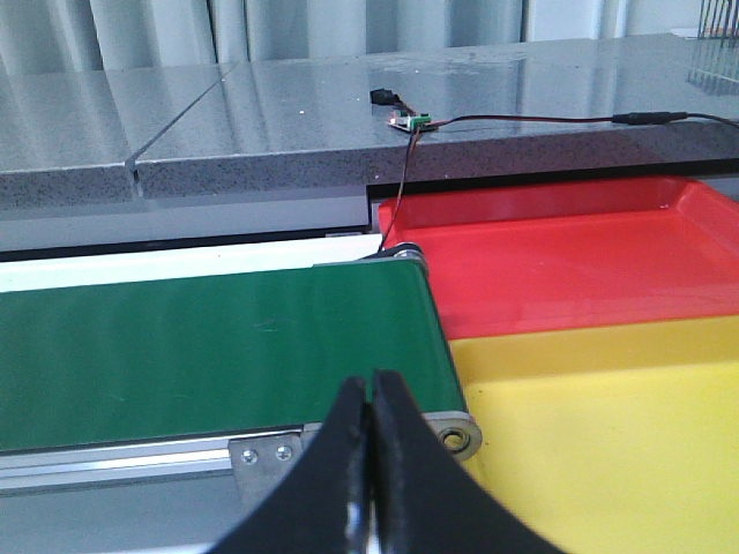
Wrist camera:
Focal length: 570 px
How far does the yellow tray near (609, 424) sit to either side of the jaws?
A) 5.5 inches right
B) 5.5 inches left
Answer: A
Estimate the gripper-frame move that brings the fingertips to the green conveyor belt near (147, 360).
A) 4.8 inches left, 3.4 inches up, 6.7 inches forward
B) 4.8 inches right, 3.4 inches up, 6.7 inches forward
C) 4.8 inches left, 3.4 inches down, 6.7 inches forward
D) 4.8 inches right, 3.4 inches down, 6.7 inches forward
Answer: C
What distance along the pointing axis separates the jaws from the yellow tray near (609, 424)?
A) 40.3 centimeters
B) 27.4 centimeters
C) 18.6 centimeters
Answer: C
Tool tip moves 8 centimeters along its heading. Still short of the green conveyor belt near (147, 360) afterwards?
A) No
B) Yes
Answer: B
